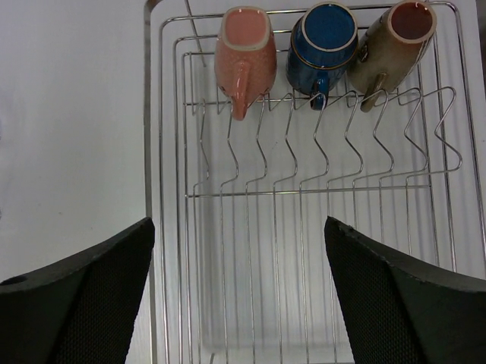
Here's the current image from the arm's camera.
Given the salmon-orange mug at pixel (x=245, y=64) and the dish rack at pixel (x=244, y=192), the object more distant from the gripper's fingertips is the dish rack.
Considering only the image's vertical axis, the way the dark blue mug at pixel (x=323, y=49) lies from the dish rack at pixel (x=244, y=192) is up.
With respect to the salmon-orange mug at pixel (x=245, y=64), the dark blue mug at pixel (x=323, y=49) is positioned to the right in the frame.
